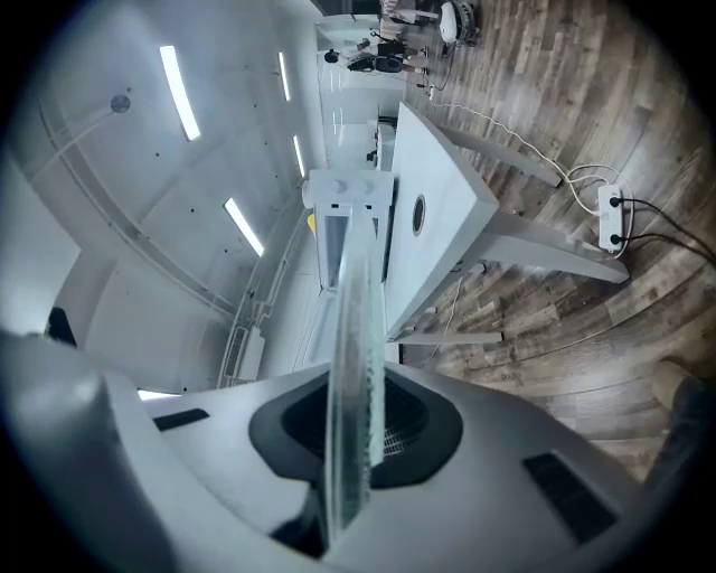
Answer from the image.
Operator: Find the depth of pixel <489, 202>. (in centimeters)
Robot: 10.1 cm
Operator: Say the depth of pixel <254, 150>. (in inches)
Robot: 112.5 in
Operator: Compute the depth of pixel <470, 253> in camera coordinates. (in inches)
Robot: 7.4 in
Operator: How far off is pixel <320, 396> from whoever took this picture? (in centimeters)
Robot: 7.2 cm
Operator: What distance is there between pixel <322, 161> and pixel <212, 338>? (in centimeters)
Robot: 514.5 cm
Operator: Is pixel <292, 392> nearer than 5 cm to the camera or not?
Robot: nope
